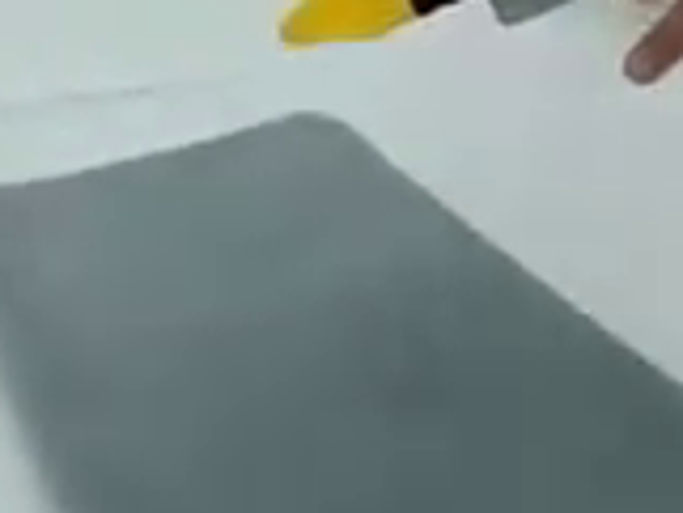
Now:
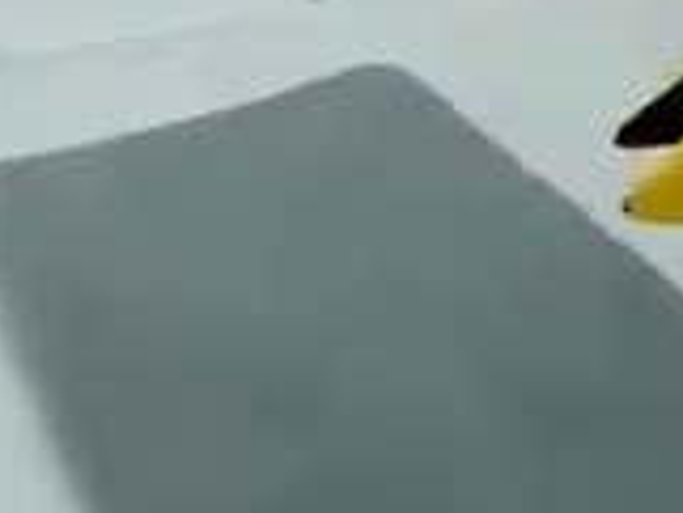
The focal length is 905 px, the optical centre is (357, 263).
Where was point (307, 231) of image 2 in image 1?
[239, 249]
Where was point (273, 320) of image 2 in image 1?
[203, 317]
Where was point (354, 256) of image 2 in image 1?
[277, 269]
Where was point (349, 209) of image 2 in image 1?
[278, 233]
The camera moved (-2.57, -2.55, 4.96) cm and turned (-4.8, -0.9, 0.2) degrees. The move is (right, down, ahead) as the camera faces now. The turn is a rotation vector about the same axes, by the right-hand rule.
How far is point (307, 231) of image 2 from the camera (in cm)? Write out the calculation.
Match in image 1: (239, 249)
Lens distortion: small
With the camera's turn undone = (239, 249) rotated by (4.8, 0.9, -0.2) degrees = (253, 173)
Disparity in y = 173 − 231 = -58 px
Pixels from centre = 173 − 263 = -90 px
Depth = (focal length × move down − pixels from centre × move ahead) ÷ disparity = (905 × (-2.55) − (-90) × 4.96) ÷ (-58) = (-2307.75 − (-446.4)) ÷ (-58) = -1861.35 ÷ (-58) = 32.1 cm
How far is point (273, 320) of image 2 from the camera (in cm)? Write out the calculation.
Match in image 1: (203, 317)
Lens distortion: small
With the camera's turn undone = (203, 317) rotated by (4.8, 0.9, -0.2) degrees = (218, 242)
Disparity in y = 242 − 320 = -78 px
Pixels from centre = 242 − 263 = -21 px
Depth = (focal length × move down − pixels from centre × move ahead) ÷ disparity = (905 × (-2.55) − (-21) × 4.96) ÷ (-78) = (-2307.75 − (-104.16)) ÷ (-78) = -2203.59 ÷ (-78) = 28.3 cm
